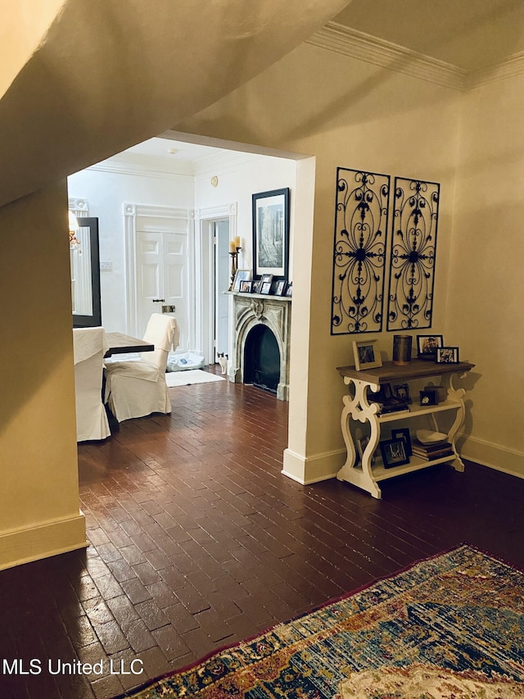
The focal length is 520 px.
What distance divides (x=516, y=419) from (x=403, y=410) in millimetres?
894

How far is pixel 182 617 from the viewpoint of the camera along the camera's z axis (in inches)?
82.9

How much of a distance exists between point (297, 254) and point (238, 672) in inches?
92.0

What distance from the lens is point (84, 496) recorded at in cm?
320

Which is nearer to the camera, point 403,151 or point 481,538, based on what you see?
point 481,538

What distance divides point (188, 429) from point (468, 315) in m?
2.46

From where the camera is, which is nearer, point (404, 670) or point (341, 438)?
point (404, 670)

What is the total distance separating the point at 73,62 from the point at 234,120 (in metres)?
2.20

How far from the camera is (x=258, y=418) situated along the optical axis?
4.91 m

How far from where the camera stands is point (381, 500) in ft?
10.6

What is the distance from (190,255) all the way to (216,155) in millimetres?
1489

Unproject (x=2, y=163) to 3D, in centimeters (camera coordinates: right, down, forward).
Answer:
(-60, -43, 121)

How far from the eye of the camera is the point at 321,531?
2816mm

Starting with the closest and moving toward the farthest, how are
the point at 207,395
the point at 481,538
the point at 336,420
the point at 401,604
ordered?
1. the point at 401,604
2. the point at 481,538
3. the point at 336,420
4. the point at 207,395

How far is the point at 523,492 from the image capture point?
11.0ft

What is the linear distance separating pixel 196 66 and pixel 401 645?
79.8 inches

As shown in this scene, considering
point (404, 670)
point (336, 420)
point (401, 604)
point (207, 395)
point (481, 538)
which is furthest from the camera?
point (207, 395)

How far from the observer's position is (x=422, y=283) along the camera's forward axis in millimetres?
3846

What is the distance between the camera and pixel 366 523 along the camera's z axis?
2.92 m

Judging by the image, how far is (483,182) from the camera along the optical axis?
12.2 ft

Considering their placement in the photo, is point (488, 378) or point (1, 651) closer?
point (1, 651)

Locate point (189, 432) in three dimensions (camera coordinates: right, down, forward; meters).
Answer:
(-0.62, 0.71, 4.46)

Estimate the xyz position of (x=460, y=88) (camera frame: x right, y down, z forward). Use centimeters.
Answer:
(143, -188, 374)
